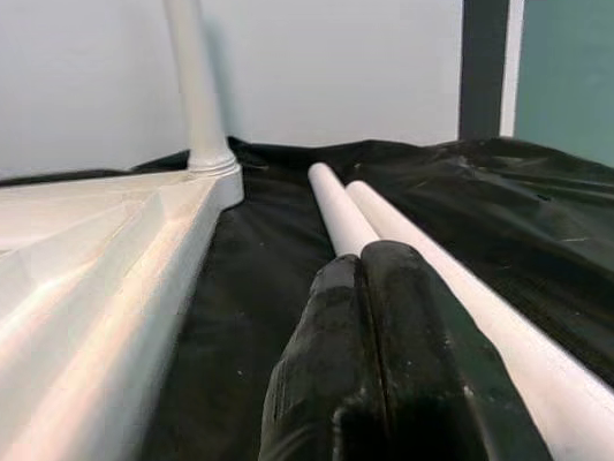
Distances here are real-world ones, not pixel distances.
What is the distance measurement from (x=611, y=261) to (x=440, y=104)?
45.7cm

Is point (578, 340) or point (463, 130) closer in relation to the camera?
point (578, 340)

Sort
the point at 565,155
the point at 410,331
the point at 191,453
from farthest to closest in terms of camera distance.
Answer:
the point at 565,155
the point at 191,453
the point at 410,331

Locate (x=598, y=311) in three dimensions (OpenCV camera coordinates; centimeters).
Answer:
(15.5, 4.3, 24.3)

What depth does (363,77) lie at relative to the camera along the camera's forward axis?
0.671 m

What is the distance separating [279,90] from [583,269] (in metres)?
0.489

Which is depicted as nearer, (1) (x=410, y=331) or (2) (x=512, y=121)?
(1) (x=410, y=331)

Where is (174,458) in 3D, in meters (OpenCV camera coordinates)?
(-0.053, 0.092, 0.193)

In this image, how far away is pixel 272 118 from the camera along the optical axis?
0.676 meters

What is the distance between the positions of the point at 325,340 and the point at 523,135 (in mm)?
821

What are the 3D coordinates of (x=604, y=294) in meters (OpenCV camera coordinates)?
(0.167, 0.036, 0.256)

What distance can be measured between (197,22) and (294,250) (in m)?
0.231

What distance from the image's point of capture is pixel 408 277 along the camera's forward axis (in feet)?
0.249

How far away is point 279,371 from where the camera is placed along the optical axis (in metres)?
0.066

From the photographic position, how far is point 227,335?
10.57 inches

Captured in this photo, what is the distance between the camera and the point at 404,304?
69mm

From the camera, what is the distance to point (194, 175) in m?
0.467

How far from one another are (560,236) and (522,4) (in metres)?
0.513

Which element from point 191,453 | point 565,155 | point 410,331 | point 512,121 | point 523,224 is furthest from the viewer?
point 512,121

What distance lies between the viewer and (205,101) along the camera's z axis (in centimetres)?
44.4

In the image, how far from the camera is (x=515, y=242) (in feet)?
1.065

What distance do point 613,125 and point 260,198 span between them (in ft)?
2.169

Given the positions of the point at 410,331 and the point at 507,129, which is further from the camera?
the point at 507,129
